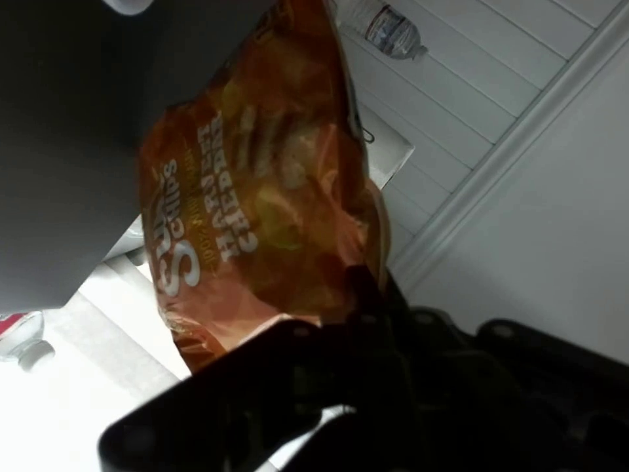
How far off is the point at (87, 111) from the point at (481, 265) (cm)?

My estimate is 126.7 centimeters.

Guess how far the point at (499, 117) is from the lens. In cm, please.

The depth is 123.5 centimeters.

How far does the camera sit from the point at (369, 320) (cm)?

12.7 centimeters from the camera.

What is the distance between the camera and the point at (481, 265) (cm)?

It's 133.9 centimeters away.

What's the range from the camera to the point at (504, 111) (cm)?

Close to 122.7 centimeters.

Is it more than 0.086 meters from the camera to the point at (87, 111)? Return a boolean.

True

